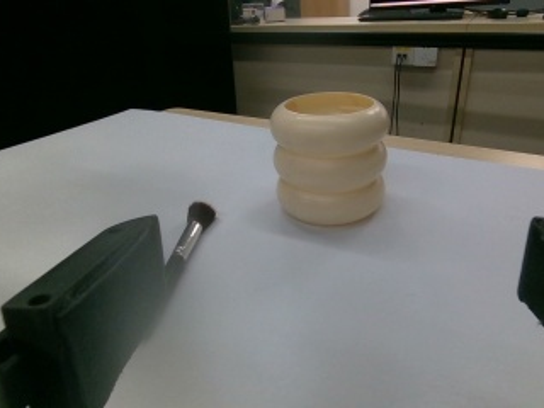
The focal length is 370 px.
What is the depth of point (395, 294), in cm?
25.1
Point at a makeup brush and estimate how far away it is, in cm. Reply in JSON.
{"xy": [201, 213], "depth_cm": 33.3}
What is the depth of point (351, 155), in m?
0.298
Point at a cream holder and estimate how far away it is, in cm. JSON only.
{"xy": [328, 124], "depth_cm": 28.3}
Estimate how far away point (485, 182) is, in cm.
38.7
